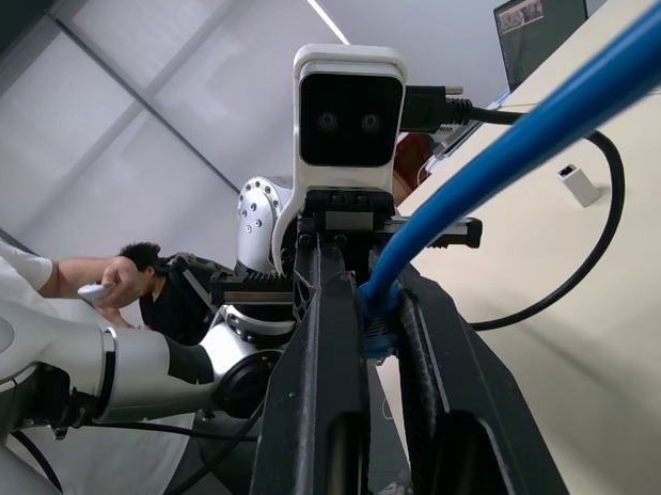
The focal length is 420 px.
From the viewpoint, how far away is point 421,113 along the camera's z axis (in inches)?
6.91

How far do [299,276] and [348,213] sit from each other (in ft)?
0.111

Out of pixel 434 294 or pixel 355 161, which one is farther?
pixel 355 161

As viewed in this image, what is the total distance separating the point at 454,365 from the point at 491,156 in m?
0.032

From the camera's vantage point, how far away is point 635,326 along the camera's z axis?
26.1 centimetres

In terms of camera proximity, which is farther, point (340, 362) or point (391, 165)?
point (391, 165)

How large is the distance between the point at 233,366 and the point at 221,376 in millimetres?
14

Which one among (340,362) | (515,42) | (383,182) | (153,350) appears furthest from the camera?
(515,42)

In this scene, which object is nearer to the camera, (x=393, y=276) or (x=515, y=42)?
(x=393, y=276)

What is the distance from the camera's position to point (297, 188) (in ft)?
0.602

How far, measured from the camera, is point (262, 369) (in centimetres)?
31.5

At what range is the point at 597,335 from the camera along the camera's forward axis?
0.905ft

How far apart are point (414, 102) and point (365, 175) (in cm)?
3.6

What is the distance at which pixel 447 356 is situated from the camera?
6.5 centimetres

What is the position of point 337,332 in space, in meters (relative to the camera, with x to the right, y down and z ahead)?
(0.001, 0.014, 0.068)

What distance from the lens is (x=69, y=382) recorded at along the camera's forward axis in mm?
264

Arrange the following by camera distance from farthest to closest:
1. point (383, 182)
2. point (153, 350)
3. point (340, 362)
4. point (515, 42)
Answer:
point (515, 42) → point (153, 350) → point (383, 182) → point (340, 362)

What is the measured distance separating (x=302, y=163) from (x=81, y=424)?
23.5 cm

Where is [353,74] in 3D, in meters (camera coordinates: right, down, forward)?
(0.009, -0.065, 0.156)

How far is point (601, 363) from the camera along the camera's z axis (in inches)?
10.26

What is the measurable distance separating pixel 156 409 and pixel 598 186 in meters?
0.415

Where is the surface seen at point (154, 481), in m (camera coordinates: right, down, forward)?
(-0.297, 0.397, 0.702)

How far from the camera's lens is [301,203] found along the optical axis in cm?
18.6
